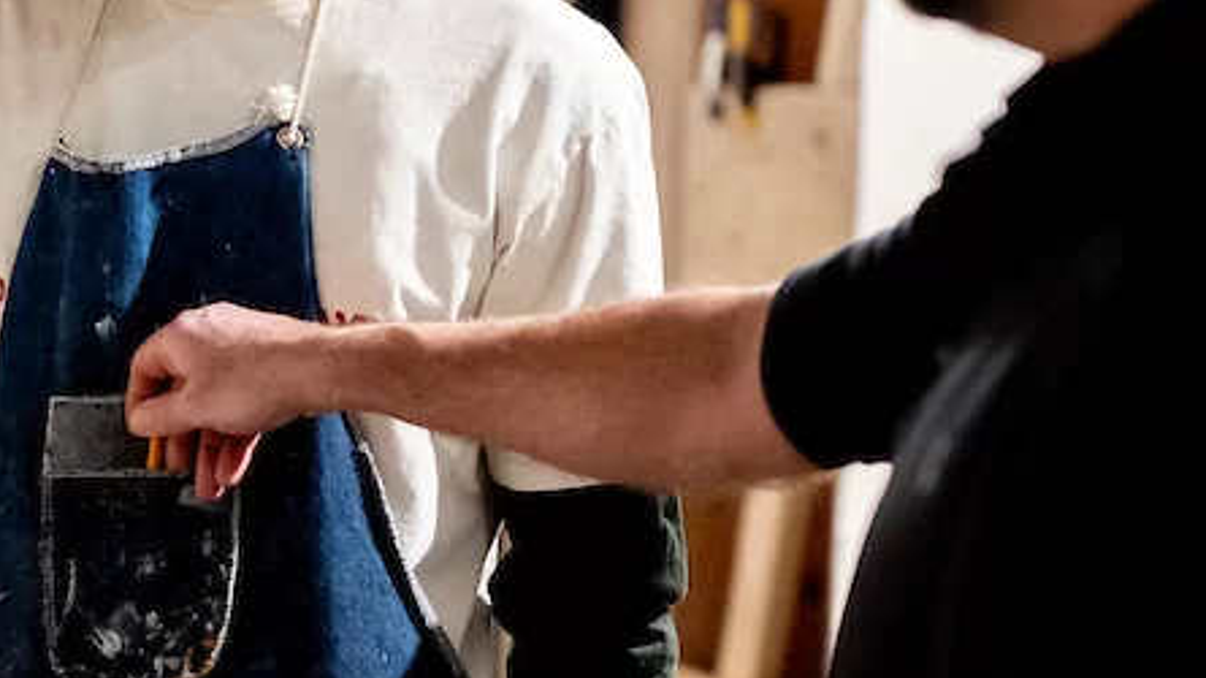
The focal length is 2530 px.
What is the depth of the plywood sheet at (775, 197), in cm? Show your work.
Endpoints: (765, 88), (765, 283)
True size ≈ 25.8 cm
Size in the image = 283 - 88 = 195 px
Depth = focal length · true size / size in the image = 2530 · 25.8 / 195 = 334.7 cm
